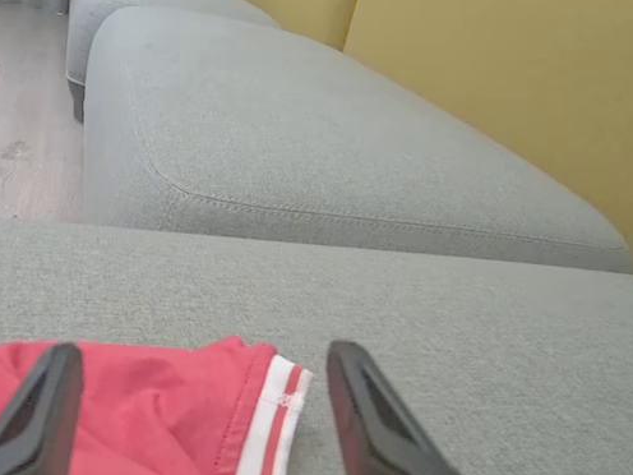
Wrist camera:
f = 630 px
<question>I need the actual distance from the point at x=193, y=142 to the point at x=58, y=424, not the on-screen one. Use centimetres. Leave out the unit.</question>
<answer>54.2</answer>
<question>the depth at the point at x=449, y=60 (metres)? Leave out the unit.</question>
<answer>1.198</answer>
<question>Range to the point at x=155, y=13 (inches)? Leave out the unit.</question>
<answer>49.8</answer>
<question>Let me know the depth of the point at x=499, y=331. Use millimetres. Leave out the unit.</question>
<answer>326</answer>
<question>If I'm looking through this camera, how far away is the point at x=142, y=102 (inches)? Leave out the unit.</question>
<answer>28.3</answer>
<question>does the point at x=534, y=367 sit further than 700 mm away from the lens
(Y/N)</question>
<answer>N</answer>
